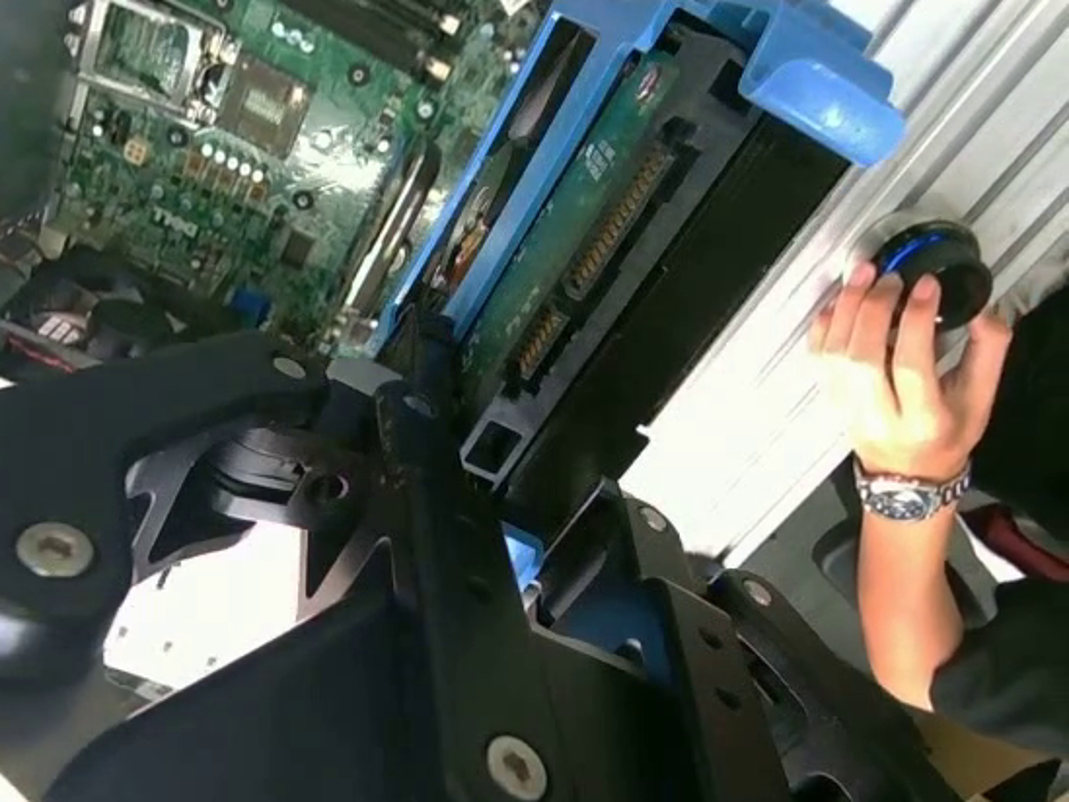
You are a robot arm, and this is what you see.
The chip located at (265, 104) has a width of 40 mm.
